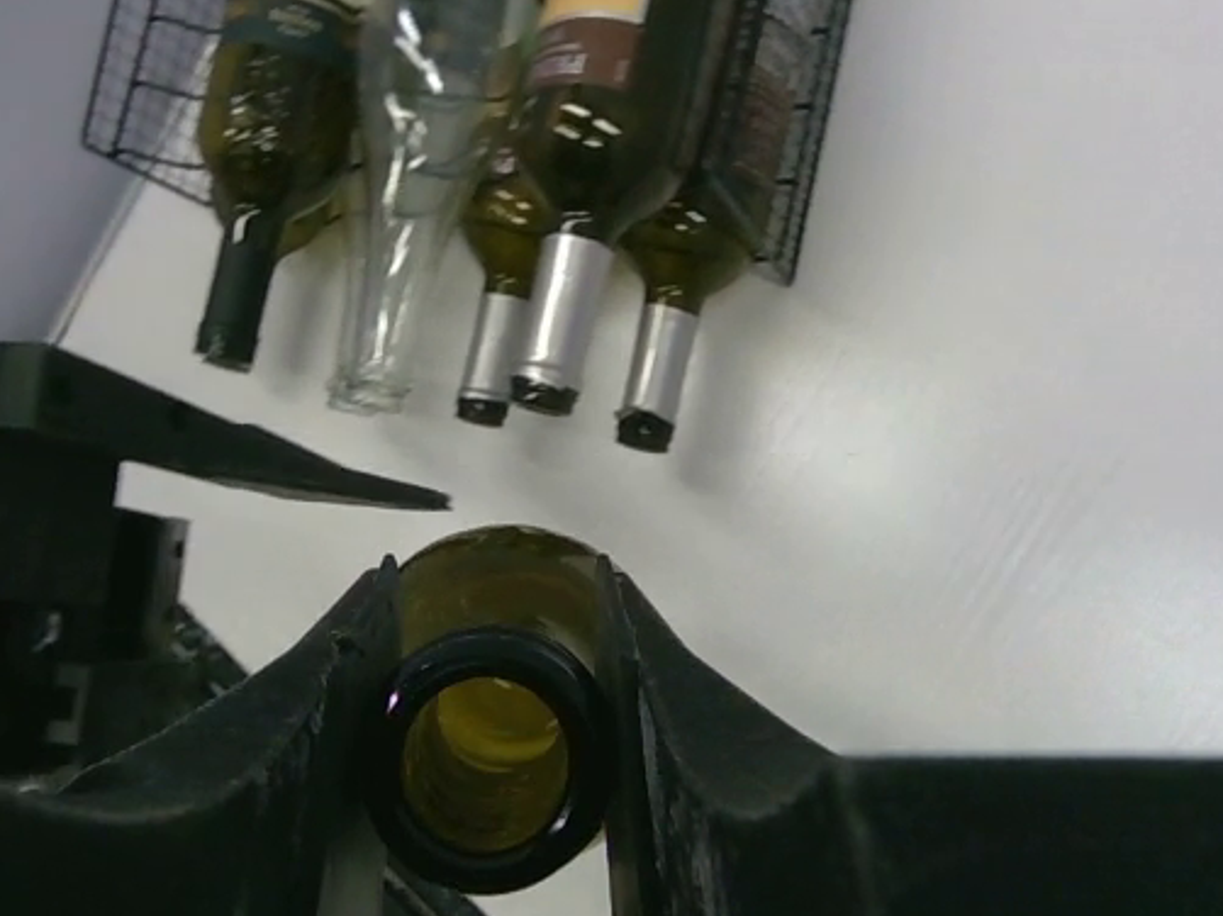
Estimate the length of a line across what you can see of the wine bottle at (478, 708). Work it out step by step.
Real size ≈ 2.1 cm
Edge pixels: (381, 708), (605, 708)
Apparent size = 605 - 381 = 224 px
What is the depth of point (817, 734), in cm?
46.7
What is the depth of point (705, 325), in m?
0.518
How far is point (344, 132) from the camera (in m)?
0.469
